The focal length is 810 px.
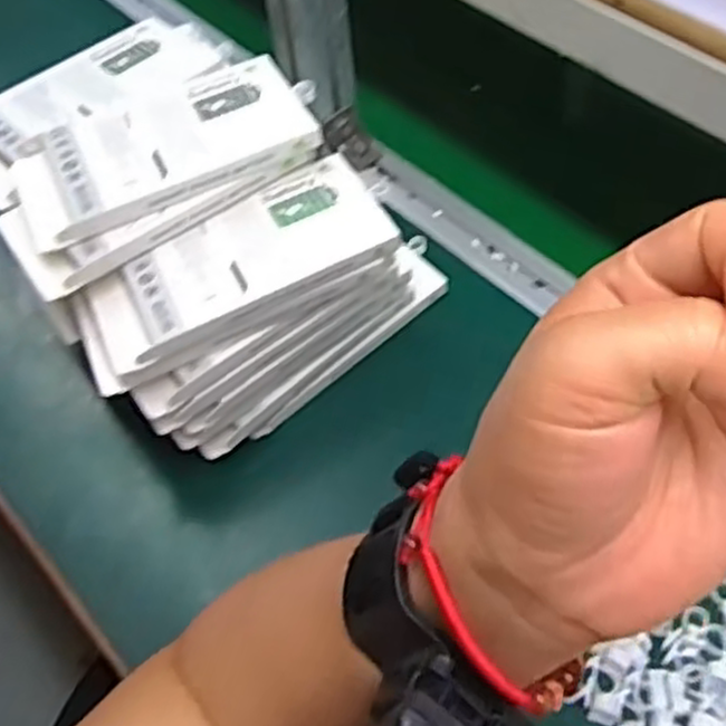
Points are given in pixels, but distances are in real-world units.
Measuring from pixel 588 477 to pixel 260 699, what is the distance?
0.593 feet

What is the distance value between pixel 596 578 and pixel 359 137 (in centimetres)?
47.2

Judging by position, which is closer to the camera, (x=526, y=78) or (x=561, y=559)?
(x=561, y=559)

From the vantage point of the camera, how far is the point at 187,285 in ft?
1.392

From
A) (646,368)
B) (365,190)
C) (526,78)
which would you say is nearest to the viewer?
(646,368)

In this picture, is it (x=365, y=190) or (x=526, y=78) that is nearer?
(x=365, y=190)

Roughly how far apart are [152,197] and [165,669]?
21.2 centimetres

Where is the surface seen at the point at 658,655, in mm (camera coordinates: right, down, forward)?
(145, 137, 410)

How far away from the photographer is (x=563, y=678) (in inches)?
9.67

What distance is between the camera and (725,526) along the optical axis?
0.658 feet

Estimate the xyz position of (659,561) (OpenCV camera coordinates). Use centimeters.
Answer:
(7.2, 4.6, 20.0)

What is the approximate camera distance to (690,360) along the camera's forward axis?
0.165 meters

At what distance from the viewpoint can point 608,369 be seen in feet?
0.562

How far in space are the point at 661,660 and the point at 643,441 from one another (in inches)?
10.76

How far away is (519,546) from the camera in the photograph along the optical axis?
20.0cm

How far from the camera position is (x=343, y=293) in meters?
0.448

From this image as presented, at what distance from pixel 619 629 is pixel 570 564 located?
0.077 feet

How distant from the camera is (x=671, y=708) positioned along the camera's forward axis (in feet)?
1.306

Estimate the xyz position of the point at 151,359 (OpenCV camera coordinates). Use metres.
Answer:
(-0.097, -0.006, 0.411)

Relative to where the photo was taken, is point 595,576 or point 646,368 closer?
point 646,368

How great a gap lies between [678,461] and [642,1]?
259mm

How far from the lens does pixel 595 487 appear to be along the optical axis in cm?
18.3

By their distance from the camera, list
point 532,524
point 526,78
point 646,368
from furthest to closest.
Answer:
1. point 526,78
2. point 532,524
3. point 646,368
